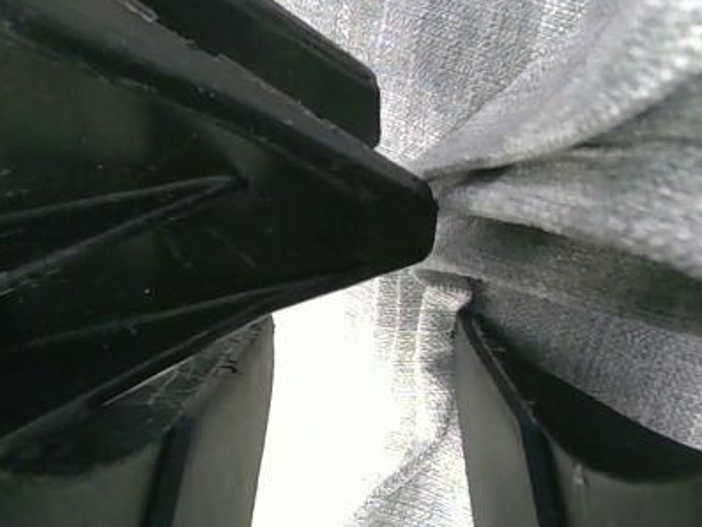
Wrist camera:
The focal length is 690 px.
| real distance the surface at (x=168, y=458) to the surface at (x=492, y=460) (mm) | 51 |
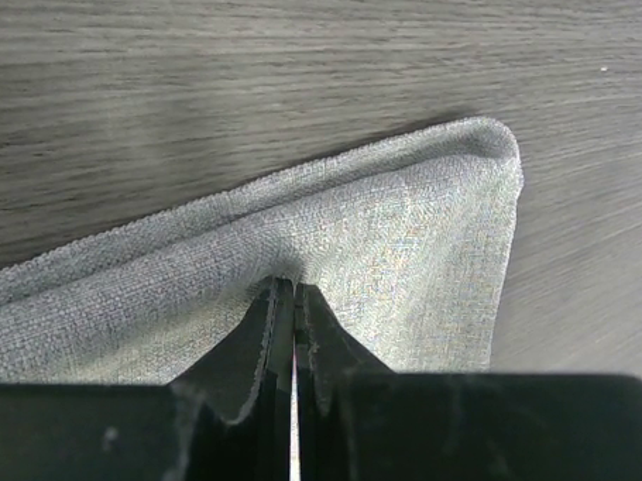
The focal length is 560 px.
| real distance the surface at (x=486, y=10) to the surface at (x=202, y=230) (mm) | 101 |
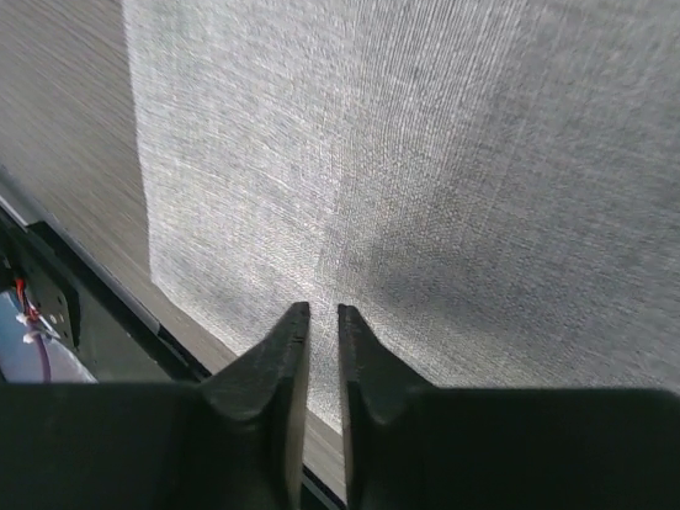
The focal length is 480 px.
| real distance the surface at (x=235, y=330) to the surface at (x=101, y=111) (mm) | 122 |
